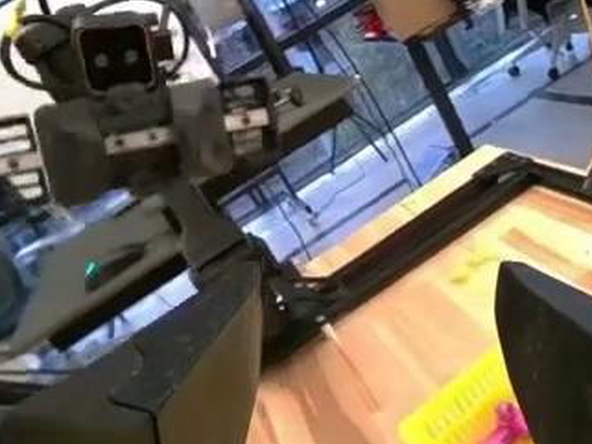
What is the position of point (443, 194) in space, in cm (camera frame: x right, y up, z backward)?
(20.2, 3.8, -80.2)

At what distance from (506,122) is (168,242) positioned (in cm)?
235.7

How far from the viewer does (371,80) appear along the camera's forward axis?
3.484 metres

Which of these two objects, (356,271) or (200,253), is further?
(356,271)

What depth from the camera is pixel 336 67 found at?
346.6cm

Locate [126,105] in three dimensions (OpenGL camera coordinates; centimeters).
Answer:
(-11.1, 7.7, -39.6)

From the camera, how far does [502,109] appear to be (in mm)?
3138

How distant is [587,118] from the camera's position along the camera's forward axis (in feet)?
8.404

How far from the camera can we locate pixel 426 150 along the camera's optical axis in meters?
3.148

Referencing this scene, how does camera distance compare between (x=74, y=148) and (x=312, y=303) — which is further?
(x=312, y=303)

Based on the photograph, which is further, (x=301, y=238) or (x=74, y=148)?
(x=301, y=238)

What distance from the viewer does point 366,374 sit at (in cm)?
59.5

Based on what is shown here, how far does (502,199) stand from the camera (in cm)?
71.4

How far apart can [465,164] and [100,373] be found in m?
0.827

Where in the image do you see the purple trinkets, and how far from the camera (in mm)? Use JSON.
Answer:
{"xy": [500, 443], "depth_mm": 421}

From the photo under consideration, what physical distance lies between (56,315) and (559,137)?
7.312 feet

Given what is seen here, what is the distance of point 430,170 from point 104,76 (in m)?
2.632

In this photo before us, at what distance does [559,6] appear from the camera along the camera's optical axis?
2884mm
